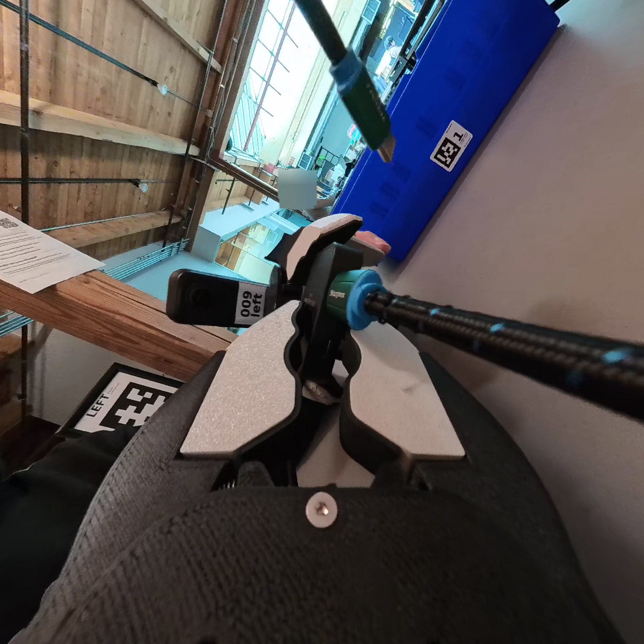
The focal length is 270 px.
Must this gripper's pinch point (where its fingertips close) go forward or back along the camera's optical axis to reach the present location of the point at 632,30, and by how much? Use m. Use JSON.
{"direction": "forward", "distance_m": 0.027}

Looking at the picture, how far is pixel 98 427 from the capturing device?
0.721 metres

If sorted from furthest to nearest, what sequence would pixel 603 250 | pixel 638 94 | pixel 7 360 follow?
pixel 7 360 > pixel 638 94 > pixel 603 250

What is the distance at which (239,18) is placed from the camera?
3.875 metres

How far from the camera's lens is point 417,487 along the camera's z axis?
0.207ft

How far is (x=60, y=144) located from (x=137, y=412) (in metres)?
3.472

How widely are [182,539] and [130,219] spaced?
523.3 cm

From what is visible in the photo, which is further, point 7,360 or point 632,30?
point 7,360

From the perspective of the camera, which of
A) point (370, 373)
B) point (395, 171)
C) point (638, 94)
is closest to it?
point (370, 373)

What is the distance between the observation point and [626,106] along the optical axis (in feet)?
0.494

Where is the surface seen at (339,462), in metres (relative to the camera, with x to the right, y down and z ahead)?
(0.017, 0.135, 0.260)

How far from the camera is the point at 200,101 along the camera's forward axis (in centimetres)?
392.3

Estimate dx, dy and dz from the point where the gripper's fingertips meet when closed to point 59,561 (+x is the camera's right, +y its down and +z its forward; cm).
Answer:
(-27.3, 25.8, 13.7)

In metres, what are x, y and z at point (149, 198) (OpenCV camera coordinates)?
(-2.824, -2.024, 4.413)

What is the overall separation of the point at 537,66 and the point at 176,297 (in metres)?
0.400

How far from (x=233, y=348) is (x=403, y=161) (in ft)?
0.988

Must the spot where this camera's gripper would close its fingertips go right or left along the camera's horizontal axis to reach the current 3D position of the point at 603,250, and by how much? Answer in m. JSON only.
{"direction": "right", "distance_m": 0.130}

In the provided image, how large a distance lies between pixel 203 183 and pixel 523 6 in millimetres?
5729

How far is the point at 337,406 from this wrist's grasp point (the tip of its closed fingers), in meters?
0.218

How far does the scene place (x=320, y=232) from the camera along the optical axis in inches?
5.62

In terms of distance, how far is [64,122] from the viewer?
7.732ft

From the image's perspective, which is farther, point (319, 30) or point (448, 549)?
point (319, 30)

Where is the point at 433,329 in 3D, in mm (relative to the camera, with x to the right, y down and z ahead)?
(25, 2, 60)

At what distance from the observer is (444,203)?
0.315m

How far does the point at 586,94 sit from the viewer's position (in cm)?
18.4

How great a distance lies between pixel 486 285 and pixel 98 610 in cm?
21.9

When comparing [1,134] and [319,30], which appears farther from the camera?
[1,134]
